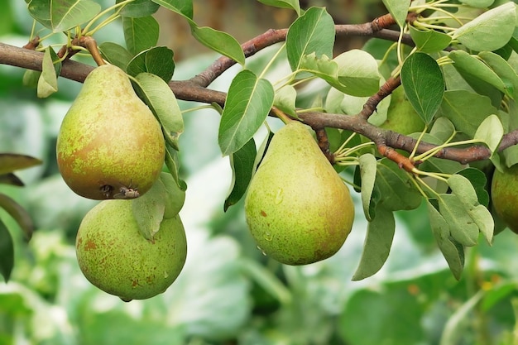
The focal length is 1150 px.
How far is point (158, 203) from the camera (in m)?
0.78
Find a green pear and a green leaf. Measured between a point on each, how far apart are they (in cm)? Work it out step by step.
Green pear: pixel (298, 200), depth ~ 76.4 cm
Green leaf: pixel (244, 110), depth ~ 75.5 cm
Offset in the image plane ~ 6.9 cm
Depth offset = 76.4 - 75.5 = 0.9 cm
Straight-line distance = sqrt(offset in the image plane**2 + depth offset**2) = sqrt(6.9**2 + 0.9**2) = 7.0 cm
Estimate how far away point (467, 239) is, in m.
0.78
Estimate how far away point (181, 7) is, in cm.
77.9
